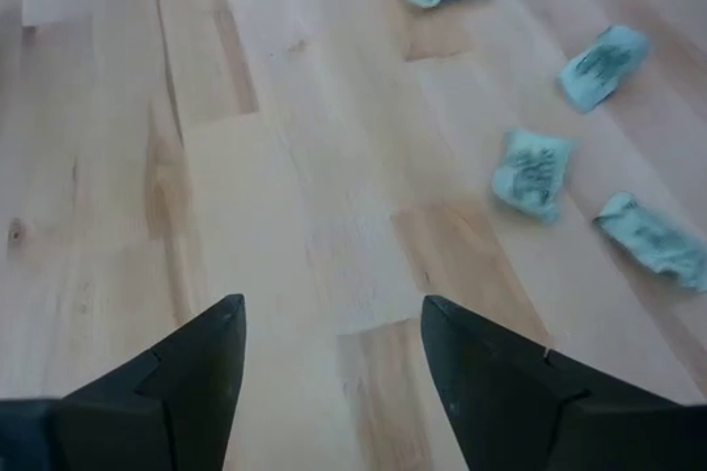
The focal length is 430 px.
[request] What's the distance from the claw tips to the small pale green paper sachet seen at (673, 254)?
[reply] The small pale green paper sachet seen at (673, 254) is 6.4 in away.
